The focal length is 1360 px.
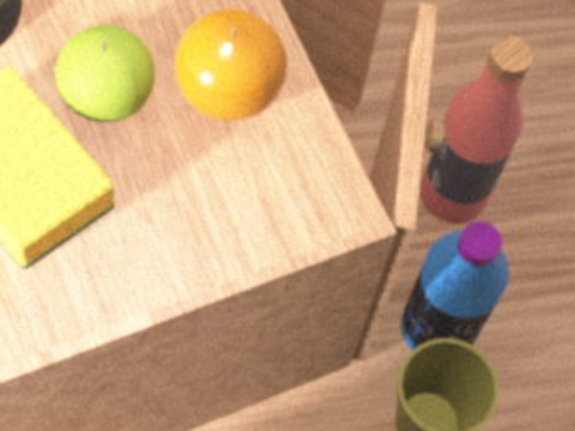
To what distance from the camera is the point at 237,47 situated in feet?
2.733

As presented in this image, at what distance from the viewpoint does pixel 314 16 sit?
1.105 metres

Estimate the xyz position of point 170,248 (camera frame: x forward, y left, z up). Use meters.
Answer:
(0.845, 0.072, -0.020)

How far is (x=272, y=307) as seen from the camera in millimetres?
887

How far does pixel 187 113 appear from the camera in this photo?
88.5cm

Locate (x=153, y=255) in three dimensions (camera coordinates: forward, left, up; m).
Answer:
(0.842, 0.082, -0.025)

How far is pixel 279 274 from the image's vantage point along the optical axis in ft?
2.764

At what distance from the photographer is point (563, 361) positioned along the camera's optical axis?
3.658 ft

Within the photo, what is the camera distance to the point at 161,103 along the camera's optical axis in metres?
0.887

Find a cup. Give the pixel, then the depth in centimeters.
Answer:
(444, 395), 108.7 centimeters

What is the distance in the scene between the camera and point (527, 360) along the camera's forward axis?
111.3 centimetres

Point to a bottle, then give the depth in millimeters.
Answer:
(456, 286), 985 millimeters
